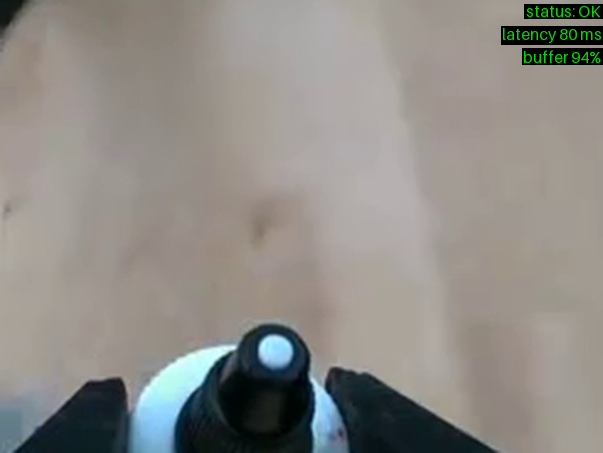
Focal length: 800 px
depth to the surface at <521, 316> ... 332 millimetres
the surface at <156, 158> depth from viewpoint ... 396 millimetres
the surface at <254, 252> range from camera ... 360 millimetres
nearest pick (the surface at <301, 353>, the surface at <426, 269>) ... the surface at <301, 353>
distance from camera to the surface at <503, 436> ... 306 millimetres
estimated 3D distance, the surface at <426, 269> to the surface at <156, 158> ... 143 millimetres
